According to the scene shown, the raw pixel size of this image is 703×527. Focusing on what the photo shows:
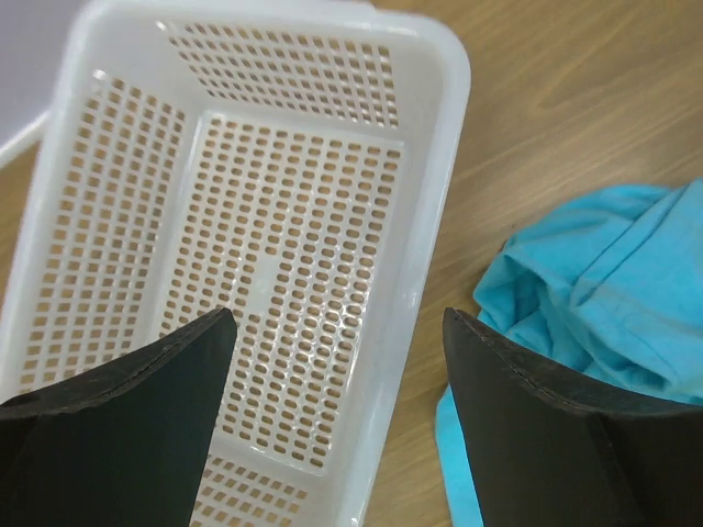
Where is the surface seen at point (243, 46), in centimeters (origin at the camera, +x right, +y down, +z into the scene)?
(-7.4, -14.9, 28.4)

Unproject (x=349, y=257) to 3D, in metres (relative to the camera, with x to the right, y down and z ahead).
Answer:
(-0.004, -0.010, 0.345)

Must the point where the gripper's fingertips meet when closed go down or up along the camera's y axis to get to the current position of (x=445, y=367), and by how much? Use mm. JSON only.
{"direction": "down", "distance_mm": 56}

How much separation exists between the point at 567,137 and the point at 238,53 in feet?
0.784

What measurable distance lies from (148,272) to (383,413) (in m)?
0.250

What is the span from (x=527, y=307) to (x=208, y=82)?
294 mm

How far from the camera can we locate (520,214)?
0.312 m

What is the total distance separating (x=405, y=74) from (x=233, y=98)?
0.542 feet

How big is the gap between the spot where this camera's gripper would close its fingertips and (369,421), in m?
0.107

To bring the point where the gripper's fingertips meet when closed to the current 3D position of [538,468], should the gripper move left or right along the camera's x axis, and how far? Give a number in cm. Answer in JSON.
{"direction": "right", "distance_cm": 3.7}

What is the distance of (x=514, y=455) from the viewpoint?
0.084 m

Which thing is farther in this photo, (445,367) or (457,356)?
(445,367)

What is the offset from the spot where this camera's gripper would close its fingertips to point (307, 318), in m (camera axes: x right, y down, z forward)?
(-0.032, 0.023, 0.196)

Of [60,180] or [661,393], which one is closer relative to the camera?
[661,393]

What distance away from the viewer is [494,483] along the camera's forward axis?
0.096m

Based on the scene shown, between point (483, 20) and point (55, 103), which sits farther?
point (483, 20)

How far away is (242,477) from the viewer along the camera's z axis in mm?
326

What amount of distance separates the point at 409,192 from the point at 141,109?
0.212m

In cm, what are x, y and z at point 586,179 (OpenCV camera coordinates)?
(16.4, -6.4, 30.2)

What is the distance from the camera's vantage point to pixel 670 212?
0.811 ft

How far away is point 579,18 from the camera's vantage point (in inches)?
12.13

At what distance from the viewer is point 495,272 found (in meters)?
0.273

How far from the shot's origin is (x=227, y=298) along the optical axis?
36.8 centimetres

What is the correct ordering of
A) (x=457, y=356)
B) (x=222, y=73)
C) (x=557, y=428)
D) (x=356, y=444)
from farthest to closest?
(x=222, y=73), (x=356, y=444), (x=457, y=356), (x=557, y=428)

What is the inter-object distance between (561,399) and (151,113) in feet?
1.170

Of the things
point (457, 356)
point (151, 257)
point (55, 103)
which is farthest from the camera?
point (151, 257)

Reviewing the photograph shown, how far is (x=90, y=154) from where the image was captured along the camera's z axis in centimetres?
30.0
